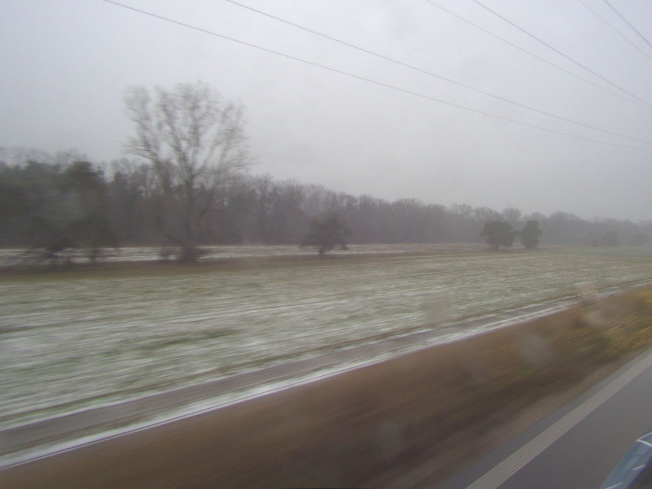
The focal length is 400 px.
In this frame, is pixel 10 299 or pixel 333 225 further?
pixel 333 225

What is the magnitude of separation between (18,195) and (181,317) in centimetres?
3286

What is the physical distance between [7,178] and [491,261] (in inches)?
2836

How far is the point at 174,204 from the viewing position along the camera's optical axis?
178 feet

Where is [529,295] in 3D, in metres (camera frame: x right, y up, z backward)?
(16.46, -3.96, -32.76)

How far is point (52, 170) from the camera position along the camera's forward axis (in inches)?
1701

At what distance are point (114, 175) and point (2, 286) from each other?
40.1m

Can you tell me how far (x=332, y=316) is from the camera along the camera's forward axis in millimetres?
23272

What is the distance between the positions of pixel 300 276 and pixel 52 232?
2698 cm

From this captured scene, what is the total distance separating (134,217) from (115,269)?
248 inches

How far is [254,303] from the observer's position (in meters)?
26.8

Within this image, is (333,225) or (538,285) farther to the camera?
(333,225)

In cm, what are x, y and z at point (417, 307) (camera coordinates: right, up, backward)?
(608, -400, -2680)

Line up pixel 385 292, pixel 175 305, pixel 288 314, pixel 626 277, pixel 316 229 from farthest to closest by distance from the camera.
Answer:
pixel 316 229, pixel 626 277, pixel 385 292, pixel 175 305, pixel 288 314

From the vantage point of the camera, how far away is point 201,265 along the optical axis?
175ft

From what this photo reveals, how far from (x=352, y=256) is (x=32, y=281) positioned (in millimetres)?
52236

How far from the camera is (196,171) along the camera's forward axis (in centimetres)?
5613

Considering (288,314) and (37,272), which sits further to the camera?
(37,272)

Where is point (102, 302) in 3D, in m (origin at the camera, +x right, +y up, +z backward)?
(-14.46, -3.62, -26.20)

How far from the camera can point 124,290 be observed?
31.6m

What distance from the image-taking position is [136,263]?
50.5 meters

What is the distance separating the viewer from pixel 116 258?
58.5 meters

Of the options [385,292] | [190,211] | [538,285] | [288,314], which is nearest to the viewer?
[288,314]
